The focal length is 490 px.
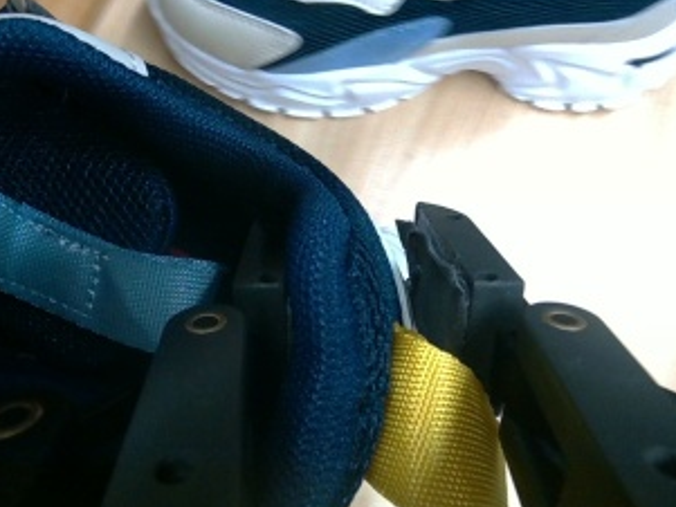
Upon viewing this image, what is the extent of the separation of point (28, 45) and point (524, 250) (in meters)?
0.186

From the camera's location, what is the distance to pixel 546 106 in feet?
0.709

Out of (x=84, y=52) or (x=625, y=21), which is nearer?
(x=84, y=52)

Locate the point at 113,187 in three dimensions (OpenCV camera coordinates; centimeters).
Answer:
(-4.6, -1.4, 9.9)

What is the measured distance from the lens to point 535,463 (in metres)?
0.072

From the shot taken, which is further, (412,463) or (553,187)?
(553,187)

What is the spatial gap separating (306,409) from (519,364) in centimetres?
3.5

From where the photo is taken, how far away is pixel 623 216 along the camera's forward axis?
21.6 cm

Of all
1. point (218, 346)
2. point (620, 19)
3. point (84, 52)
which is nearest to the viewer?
point (218, 346)

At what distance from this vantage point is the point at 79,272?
95 millimetres

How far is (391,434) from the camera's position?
8.0 cm

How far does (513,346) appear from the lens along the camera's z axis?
0.266 ft

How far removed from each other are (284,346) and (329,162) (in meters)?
0.137

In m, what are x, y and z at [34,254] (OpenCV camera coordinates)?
(-0.060, 0.000, 0.095)

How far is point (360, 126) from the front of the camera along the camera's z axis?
0.689 ft

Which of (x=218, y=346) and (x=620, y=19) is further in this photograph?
(x=620, y=19)

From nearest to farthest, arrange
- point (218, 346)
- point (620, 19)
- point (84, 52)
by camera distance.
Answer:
point (218, 346)
point (84, 52)
point (620, 19)

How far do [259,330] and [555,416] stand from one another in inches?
1.79

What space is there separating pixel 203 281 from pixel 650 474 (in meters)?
0.073

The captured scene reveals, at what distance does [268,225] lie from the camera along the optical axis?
10.0 cm

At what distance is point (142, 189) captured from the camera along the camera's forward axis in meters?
0.101

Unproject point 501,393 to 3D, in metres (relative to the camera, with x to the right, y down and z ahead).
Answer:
(0.028, 0.024, 0.083)

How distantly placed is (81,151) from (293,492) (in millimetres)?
78
